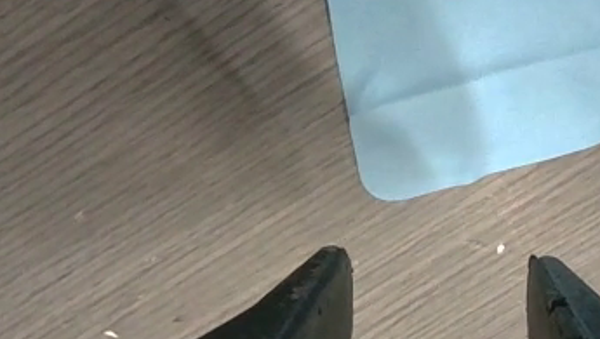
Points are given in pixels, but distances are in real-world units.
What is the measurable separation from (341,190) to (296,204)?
0.01m

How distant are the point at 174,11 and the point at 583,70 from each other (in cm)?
8.6

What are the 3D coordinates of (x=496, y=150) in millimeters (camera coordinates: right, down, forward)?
(45, -4, 167)

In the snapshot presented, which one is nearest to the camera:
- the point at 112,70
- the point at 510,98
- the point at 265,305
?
the point at 265,305

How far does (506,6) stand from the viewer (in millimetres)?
143

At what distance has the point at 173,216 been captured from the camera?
0.531 ft

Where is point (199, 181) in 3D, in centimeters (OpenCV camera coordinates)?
(-1.9, 0.2, 15.7)

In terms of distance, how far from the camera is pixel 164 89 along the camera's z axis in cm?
14.2

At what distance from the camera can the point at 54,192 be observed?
0.15 metres

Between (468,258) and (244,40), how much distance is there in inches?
3.40

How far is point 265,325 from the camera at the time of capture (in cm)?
10.4

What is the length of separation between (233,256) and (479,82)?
66 millimetres

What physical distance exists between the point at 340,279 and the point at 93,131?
5.2 centimetres

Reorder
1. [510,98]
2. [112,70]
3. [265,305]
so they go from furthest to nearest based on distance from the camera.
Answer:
[510,98], [112,70], [265,305]

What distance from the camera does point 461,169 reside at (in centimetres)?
16.9

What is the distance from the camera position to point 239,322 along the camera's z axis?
4.18 inches

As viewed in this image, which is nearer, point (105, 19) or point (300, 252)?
point (105, 19)

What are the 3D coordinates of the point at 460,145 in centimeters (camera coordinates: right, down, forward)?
(3.6, -0.5, 16.4)

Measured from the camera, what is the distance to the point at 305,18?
0.452 ft

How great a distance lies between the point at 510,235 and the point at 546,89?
1.79 inches

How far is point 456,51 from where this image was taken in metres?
0.15

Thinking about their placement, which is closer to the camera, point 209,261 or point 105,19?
point 105,19
